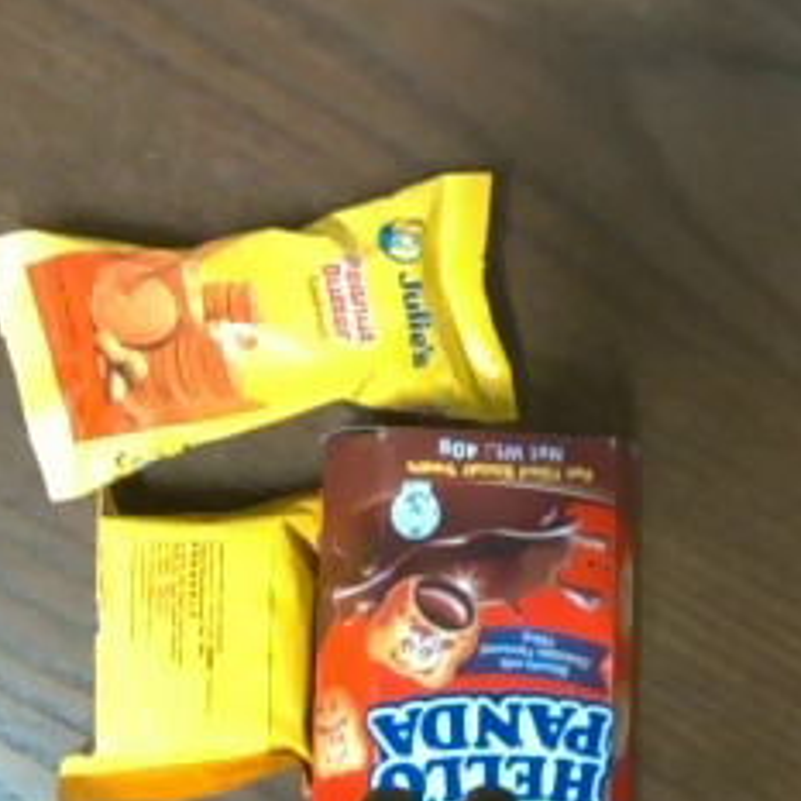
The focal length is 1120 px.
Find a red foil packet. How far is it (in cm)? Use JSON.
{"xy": [479, 520], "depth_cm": 26.2}
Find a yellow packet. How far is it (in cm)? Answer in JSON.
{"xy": [183, 345], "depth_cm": 26.8}
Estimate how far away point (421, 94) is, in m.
0.310
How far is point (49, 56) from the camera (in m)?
0.295
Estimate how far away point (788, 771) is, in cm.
31.4
